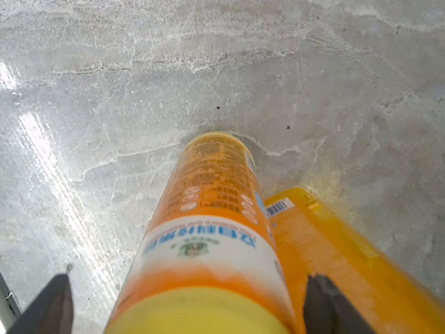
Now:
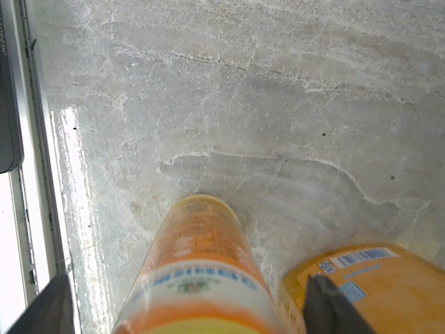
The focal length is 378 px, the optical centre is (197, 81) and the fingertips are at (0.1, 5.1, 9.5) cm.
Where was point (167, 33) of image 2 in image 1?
[43, 55]
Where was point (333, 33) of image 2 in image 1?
[205, 7]
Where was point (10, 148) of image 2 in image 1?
out of view
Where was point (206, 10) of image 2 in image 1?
[76, 20]
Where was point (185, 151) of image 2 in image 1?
[93, 163]
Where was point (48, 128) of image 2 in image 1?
out of view
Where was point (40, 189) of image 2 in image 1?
out of view
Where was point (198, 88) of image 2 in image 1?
[89, 100]
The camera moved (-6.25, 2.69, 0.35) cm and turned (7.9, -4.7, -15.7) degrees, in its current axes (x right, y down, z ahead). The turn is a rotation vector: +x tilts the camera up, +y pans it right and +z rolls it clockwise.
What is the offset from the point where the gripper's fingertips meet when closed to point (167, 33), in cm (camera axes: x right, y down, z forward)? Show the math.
Same point in image 1: (43, 55)
Lens distortion: small
With the camera's turn undone = (43, 55) rotated by (-7.9, 4.7, 15.7) degrees = (84, 71)
Parallax in x = 84 − 167 = -83 px
Pixels from centre = 84 − 197 = -113 px
Depth = (focal length × move right − pixels from centre × move ahead) ÷ parallax = (378 × (-6.25) − (-113) × 0.35) ÷ (-83) = (-2362.5 − (-39.55)) ÷ (-83) = -2322.95 ÷ (-83) = 28.0 cm
Right of the camera ≈ -2.2 cm
Down from the camera ≈ -3.3 cm
From the fingertips = (right, down, depth) − fingertips = (-2.2, -3.3, 28.0) − (0.1, 5.1, 9.5) = (-2.3, -8.4, 18.5) cm
If I closed now, would that point be between the fingertips? no
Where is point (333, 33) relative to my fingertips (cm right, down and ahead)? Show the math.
Same point in image 1: (205, 7)
Lens distortion: small
With the camera's turn undone = (205, 7) rotated by (-7.9, 4.7, 15.7) degrees = (248, 68)
Parallax in x = 248 − 333 = -85 px
Pixels from centre = 248 − 197 = 51 px
Depth = (focal length × move right − pixels from centre × move ahead) ÷ parallax = (378 × (-6.25) − 51 × 0.35) ÷ (-85) = (-2362.5 − 17.85) ÷ (-85) = -2380.35 ÷ (-85) = 28.0 cm
Right of the camera ≈ 10.1 cm
Down from the camera ≈ -3.4 cm
From the fingertips = (right, down, depth) − fingertips = (10.1, -3.4, 28.0) − (0.1, 5.1, 9.5) = (10.0, -8.5, 18.5) cm
If I closed now, would that point be between the fingertips? no
